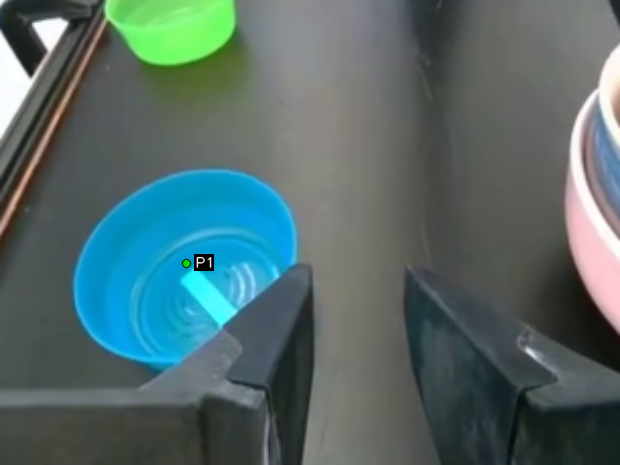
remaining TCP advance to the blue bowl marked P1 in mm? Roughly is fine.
177
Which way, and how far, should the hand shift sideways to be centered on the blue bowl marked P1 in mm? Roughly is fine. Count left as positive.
+86
